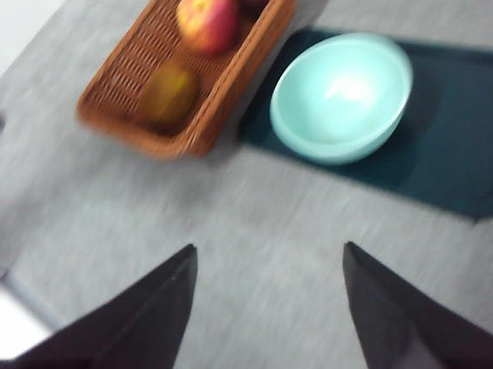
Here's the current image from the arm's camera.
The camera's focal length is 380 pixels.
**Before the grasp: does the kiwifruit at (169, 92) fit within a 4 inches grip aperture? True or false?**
true

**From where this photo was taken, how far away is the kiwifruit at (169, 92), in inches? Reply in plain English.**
From the lens, the kiwifruit at (169, 92) is about 17 inches away.

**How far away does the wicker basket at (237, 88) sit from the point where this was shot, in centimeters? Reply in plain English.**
The wicker basket at (237, 88) is at a depth of 43 centimeters.

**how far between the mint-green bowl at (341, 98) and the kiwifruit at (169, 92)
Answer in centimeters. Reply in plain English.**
Between the mint-green bowl at (341, 98) and the kiwifruit at (169, 92), the distance is 19 centimeters.

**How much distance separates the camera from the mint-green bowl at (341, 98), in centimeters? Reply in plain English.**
The mint-green bowl at (341, 98) appears at a camera distance of 39 centimeters.

